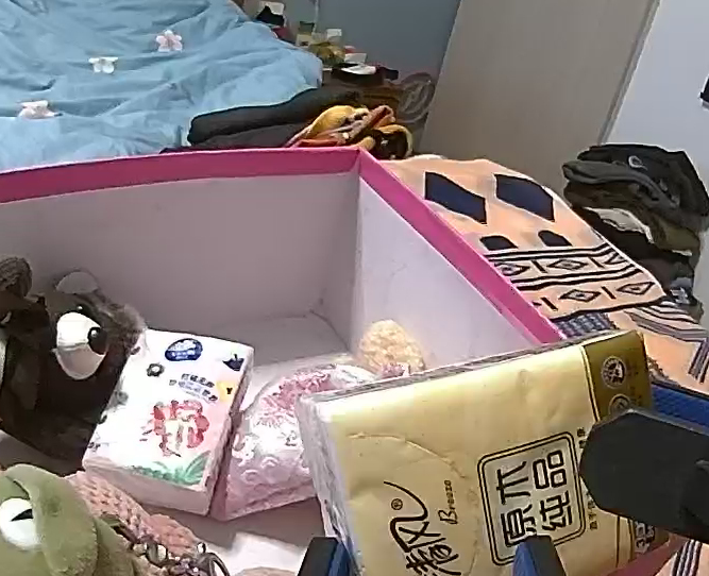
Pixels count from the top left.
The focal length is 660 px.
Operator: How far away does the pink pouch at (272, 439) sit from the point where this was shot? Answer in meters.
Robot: Roughly 0.25 m
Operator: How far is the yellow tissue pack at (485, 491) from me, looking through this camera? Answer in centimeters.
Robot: Roughly 12 cm
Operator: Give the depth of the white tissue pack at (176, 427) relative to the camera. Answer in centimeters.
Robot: Roughly 25 cm
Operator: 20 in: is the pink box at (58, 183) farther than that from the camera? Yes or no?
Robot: No
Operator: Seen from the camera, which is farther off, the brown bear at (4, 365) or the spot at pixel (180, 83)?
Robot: The spot at pixel (180, 83)
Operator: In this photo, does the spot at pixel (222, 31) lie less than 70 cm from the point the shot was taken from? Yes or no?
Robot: No
